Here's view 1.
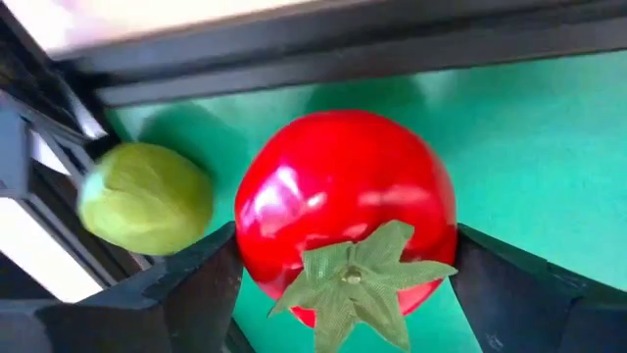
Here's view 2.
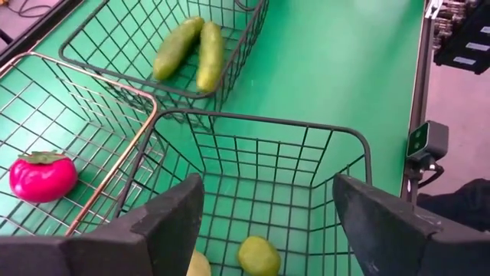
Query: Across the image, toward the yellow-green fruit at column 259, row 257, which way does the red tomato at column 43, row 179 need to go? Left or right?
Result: right
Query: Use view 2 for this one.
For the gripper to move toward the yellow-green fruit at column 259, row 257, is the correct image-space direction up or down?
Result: down
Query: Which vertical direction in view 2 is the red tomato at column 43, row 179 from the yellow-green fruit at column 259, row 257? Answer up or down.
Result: up
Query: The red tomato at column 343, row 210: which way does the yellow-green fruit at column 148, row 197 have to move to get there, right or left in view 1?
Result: right
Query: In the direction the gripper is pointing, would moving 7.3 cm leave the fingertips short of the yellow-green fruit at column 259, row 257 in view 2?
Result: Yes
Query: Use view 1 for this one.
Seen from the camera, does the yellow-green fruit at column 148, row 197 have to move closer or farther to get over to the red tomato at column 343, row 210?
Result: closer
